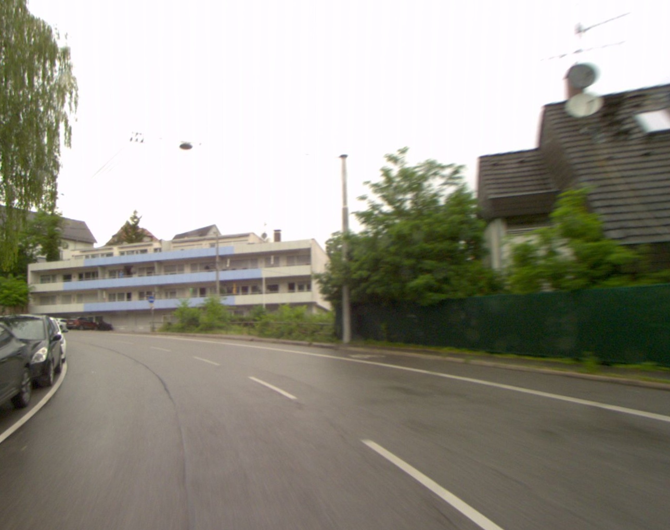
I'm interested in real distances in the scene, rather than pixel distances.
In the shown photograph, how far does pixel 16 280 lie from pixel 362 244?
5213 cm

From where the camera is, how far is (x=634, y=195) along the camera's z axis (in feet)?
49.5

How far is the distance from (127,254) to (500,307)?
4729cm

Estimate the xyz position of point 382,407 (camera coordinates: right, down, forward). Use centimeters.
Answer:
(72, 242, 817)

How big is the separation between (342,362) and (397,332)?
466 centimetres

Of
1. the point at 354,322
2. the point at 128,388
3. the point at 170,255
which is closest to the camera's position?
the point at 128,388

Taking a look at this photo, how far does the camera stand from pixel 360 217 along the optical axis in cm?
1740

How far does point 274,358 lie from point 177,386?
233 inches

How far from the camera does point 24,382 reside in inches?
277

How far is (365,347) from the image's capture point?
63.1ft

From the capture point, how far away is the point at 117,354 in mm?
17445

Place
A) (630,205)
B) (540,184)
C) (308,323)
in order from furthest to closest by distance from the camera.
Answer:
(308,323) → (540,184) → (630,205)

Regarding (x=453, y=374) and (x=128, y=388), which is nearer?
(x=128, y=388)

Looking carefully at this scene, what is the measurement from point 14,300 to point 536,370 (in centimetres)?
5751

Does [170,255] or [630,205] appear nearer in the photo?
[630,205]

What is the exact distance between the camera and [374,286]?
18937 mm

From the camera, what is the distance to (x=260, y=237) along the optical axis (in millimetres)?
57534

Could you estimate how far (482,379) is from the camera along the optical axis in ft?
37.4

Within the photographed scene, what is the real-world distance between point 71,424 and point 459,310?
13.0 m

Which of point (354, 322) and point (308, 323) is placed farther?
point (308, 323)

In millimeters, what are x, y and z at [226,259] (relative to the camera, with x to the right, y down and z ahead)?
(-12549, -592, 52369)

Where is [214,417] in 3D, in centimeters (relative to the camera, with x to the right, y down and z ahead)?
(-195, 243, 711)

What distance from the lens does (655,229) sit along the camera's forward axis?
13.9 metres
